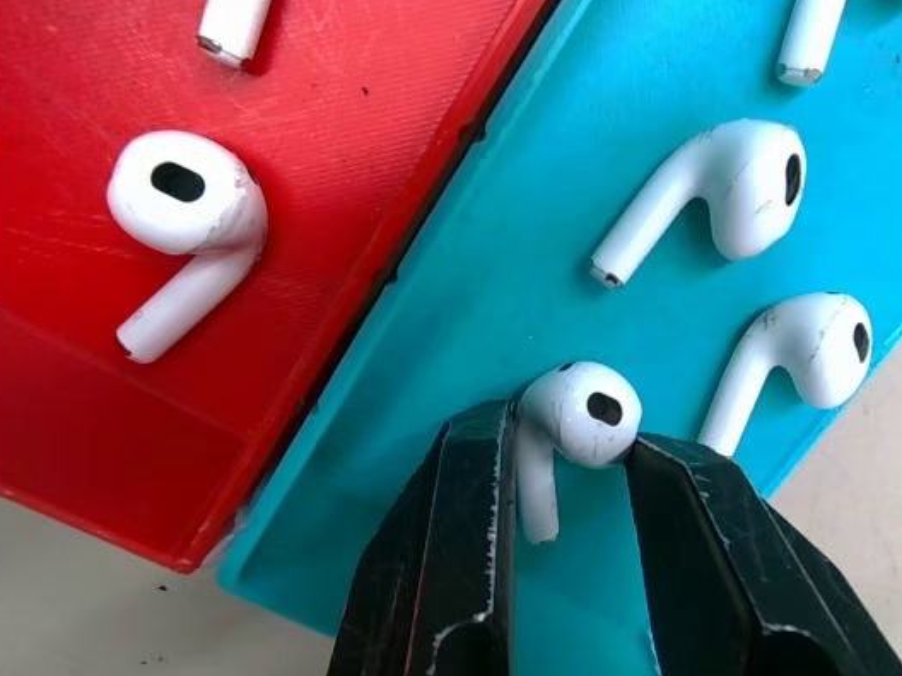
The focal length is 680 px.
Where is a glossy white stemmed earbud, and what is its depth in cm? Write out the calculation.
Location: (183, 195)
Endpoints: (182, 133), (195, 323)
Size in the image = sqrt((195 - 182)^2 + (323 - 133)^2) = 190 px
Actual size ≈ 2.3 cm
Depth = focal length * actual size / size in the image = 680 * 2.3 / 190 = 8.2 cm
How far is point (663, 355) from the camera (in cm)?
10.3
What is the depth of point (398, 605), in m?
0.061
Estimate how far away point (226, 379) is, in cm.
9.4
